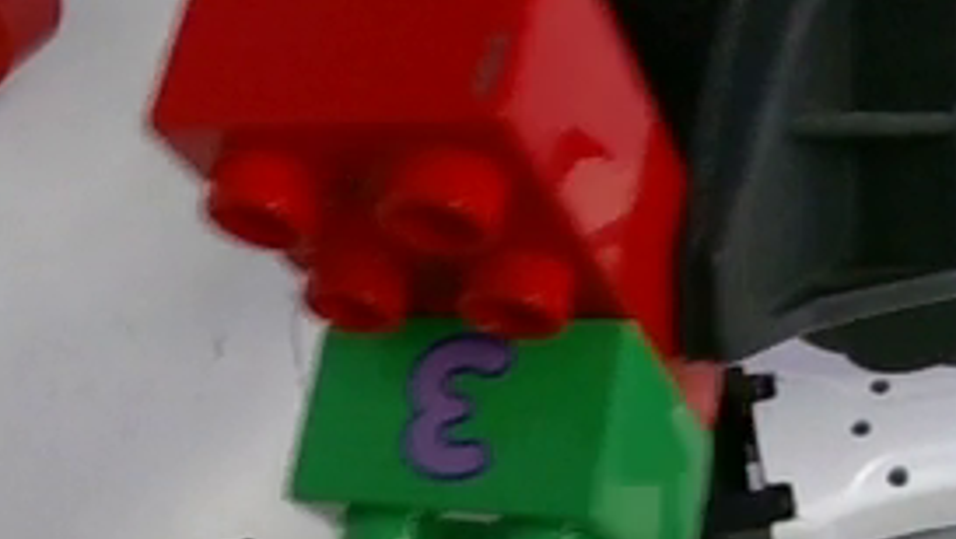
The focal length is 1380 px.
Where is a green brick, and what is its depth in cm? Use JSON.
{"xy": [485, 470], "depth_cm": 12.2}
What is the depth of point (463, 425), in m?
0.123
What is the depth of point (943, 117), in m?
0.175
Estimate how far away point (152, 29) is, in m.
0.515
